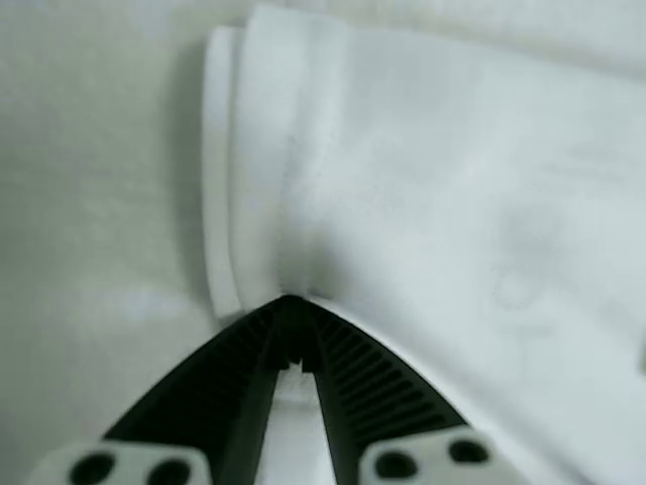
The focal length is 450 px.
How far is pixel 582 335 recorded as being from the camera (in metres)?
0.149

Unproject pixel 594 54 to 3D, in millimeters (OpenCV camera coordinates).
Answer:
(78, -54, 130)

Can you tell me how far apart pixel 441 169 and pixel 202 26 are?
0.074m

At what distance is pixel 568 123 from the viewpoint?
0.134m

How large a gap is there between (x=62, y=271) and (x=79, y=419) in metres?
0.050

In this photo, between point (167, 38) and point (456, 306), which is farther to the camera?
point (456, 306)

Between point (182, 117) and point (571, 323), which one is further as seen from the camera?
point (571, 323)

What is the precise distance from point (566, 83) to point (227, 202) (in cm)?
10.5

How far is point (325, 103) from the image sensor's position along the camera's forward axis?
12.4 centimetres

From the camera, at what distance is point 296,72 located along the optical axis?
0.122 m

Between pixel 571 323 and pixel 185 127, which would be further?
pixel 571 323

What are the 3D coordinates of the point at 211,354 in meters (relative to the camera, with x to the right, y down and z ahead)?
(-0.027, 0.027, 0.110)

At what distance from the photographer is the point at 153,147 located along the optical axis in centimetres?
12.3

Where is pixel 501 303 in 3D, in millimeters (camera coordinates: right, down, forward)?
(56, 19, 142)

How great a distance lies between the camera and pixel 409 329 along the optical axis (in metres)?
0.151

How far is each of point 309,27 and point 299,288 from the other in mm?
76

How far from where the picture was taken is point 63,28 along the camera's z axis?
112mm

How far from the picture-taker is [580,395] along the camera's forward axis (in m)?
0.151

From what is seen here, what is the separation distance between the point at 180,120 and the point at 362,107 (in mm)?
49

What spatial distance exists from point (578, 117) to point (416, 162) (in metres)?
0.050

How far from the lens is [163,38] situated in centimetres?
11.5
